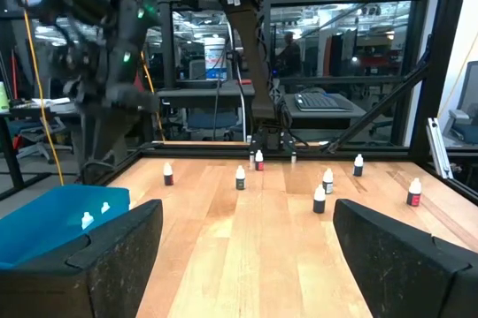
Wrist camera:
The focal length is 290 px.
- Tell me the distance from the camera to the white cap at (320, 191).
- The photo places the white cap at (320, 191) at a depth of 19.5 in.
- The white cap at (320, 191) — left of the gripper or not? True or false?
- False.
